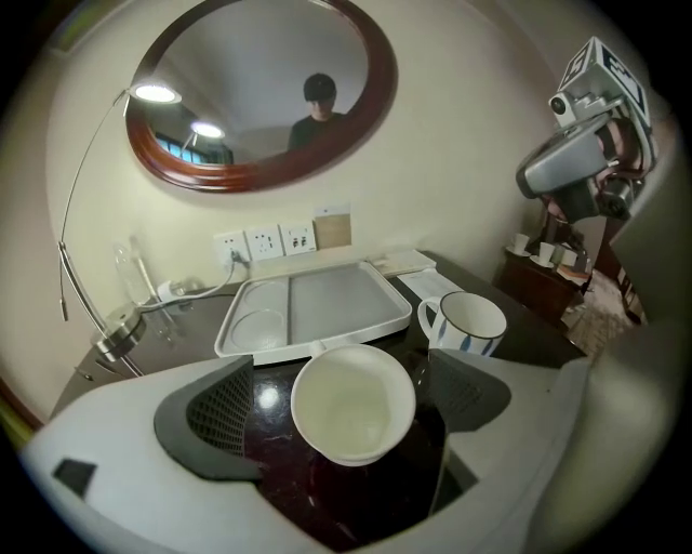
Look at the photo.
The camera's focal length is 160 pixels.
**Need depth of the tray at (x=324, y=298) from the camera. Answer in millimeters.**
approximately 321 millimeters

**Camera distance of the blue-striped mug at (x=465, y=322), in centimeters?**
approximately 17.7 centimeters

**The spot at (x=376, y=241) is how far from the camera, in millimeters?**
approximately 506 millimeters

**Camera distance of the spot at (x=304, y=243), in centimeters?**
approximately 44.8 centimeters

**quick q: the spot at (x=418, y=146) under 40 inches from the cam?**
yep

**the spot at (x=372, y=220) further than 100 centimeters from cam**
nope

